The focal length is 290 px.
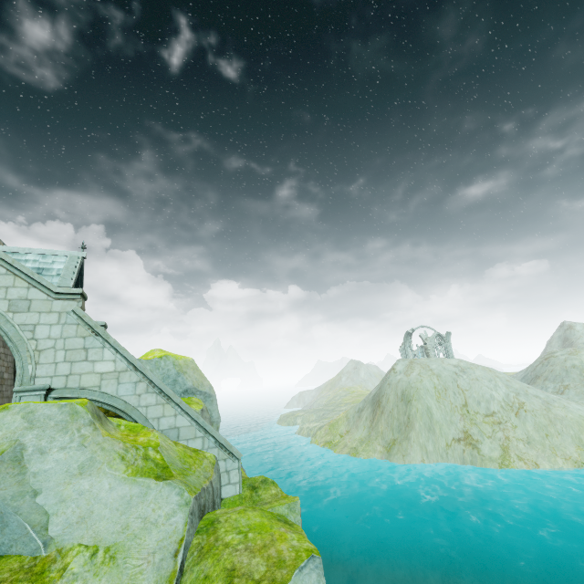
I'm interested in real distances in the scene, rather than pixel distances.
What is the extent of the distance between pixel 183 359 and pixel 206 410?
2742mm

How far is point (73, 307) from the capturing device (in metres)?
9.20

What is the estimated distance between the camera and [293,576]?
5387mm

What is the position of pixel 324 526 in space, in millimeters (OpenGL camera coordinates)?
(2427, -17534, -21875)

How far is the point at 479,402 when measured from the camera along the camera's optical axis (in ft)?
85.5

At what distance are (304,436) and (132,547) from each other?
39481 mm

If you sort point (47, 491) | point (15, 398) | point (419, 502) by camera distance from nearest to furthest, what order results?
point (47, 491) → point (15, 398) → point (419, 502)

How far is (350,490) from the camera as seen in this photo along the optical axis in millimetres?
25281

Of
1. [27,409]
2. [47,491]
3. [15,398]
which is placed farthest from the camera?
[15,398]

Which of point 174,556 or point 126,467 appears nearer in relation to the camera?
point 174,556

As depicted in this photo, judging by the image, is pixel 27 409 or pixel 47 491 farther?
pixel 27 409

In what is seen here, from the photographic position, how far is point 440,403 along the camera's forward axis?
2683 centimetres

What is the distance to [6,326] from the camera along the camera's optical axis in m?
8.42

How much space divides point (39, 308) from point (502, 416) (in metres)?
31.7

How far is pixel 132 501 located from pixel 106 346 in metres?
4.84

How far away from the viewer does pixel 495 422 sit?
24.7 m

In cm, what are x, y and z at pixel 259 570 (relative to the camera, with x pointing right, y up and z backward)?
(-61, -527, -552)

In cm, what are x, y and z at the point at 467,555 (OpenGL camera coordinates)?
(1074, -1610, -1786)

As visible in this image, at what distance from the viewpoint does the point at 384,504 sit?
74.6 feet

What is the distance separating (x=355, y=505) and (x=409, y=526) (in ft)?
15.0

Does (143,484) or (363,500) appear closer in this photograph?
(143,484)

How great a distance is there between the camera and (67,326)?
9.00 m

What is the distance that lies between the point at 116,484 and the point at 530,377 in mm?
40185
